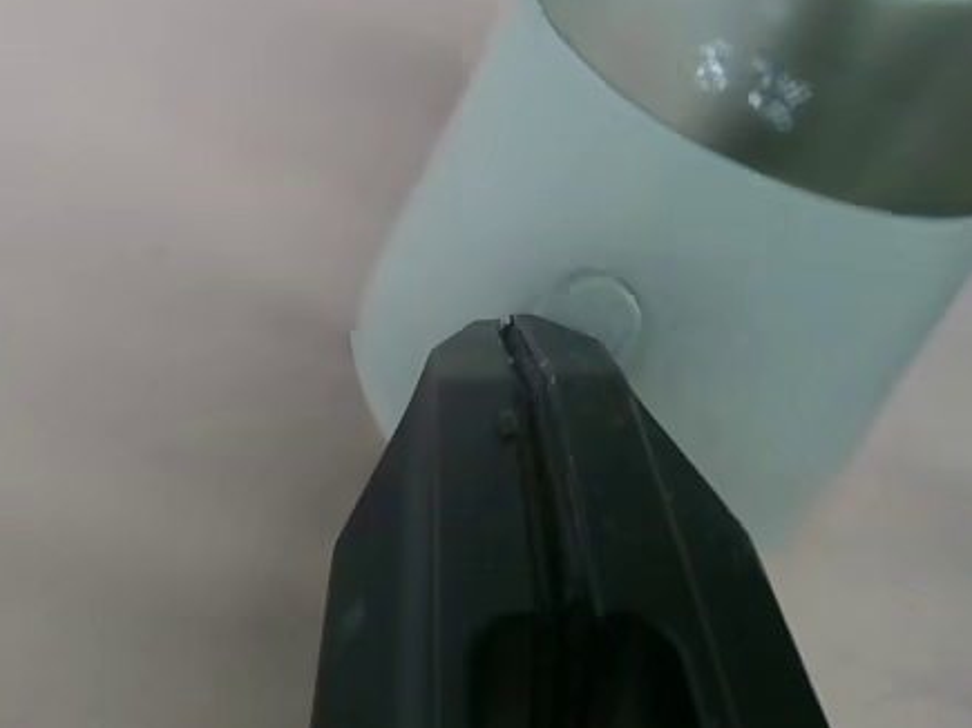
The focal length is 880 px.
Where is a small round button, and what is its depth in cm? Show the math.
Location: (602, 302)
Edge pixels: (558, 285), (640, 332)
Span in pixels = √((640 − 558)² + (332 − 285)²) = 95 px
Real span ≈ 1.1 cm
Depth = focal length × real span ÷ span in pixels = 880 × 1.1 ÷ 95 = 10.2 cm
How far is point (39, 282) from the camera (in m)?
0.192
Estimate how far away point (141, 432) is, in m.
0.172
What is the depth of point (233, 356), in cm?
19.0
